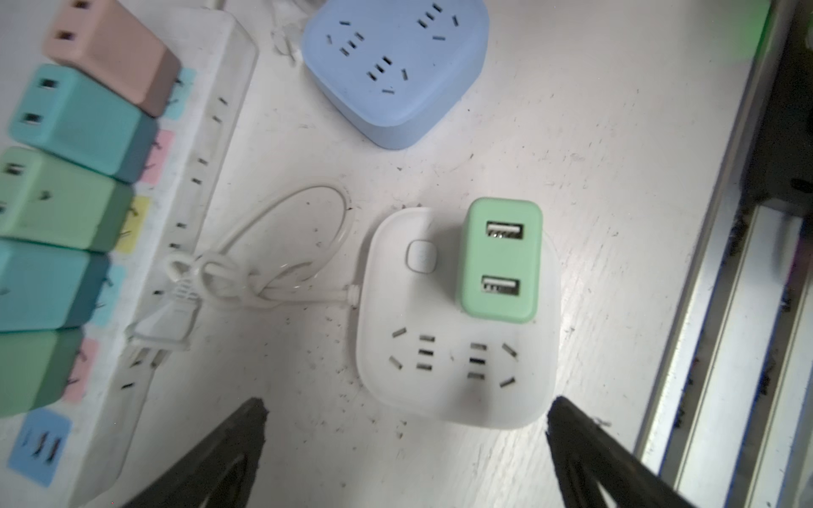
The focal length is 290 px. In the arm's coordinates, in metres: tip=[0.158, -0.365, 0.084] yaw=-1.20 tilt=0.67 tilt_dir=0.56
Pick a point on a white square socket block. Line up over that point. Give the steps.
White square socket block: pixel (458, 396)
Going straight down, the gripper lands at: (416, 378)
Offset right in the picture ≈ 0.021 m
Offset up in the picture ≈ -0.008 m
Picture right, in the arm's axes = (cos(yaw), sin(yaw)) = (cos(-1.20), sin(-1.20)) = (0.362, -0.932)
Picture up, in the arm's axes = (-sin(yaw), cos(yaw)) = (0.932, 0.362)
Move = offset right × picture right + offset up × picture up = 0.021 × (0.362, -0.932) + (-0.008) × (0.932, 0.362) = (0.000, -0.022) m
Target = tip + move = (0.158, -0.365) + (0.000, -0.022) = (0.158, -0.387) m
Distance to move = √(0.000² + (-0.022)²) = 0.022 m
Already lined up (within 0.02 m)? 0.022 ≥ 0.02, so no
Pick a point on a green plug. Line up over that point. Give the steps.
Green plug: pixel (498, 259)
Going straight down, the gripper lands at: (416, 378)
Offset right in the picture ≈ 0.034 m
Offset up in the picture ≈ 0.047 m
Picture right, in the arm's axes = (cos(yaw), sin(yaw)) = (cos(-1.20), sin(-1.20)) = (0.362, -0.932)
Picture up, in the arm's axes = (-sin(yaw), cos(yaw)) = (0.932, 0.362)
Move = offset right × picture right + offset up × picture up = 0.034 × (0.362, -0.932) + 0.047 × (0.932, 0.362) = (0.056, -0.015) m
Target = tip + move = (0.158, -0.365) + (0.056, -0.015) = (0.214, -0.380) m
Distance to move = √(0.056² + (-0.015)²) = 0.058 m
Already lined up (within 0.02 m)? 0.058 ≥ 0.02, so no
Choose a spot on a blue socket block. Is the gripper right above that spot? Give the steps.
Blue socket block: pixel (396, 66)
Going straight down, the gripper lands at: (416, 378)
Offset right in the picture ≈ -0.009 m
Offset up in the picture ≈ 0.160 m
Picture right, in the arm's axes = (cos(yaw), sin(yaw)) = (cos(-1.20), sin(-1.20)) = (0.362, -0.932)
Picture up, in the arm's axes = (-sin(yaw), cos(yaw)) = (0.932, 0.362)
Move = offset right × picture right + offset up × picture up = -0.009 × (0.362, -0.932) + 0.160 × (0.932, 0.362) = (0.146, 0.066) m
Target = tip + move = (0.158, -0.365) + (0.146, 0.066) = (0.304, -0.299) m
Distance to move = √(0.146² + 0.066²) = 0.160 m
Lined up (within 0.02 m)? 0.160 ≥ 0.02, so no
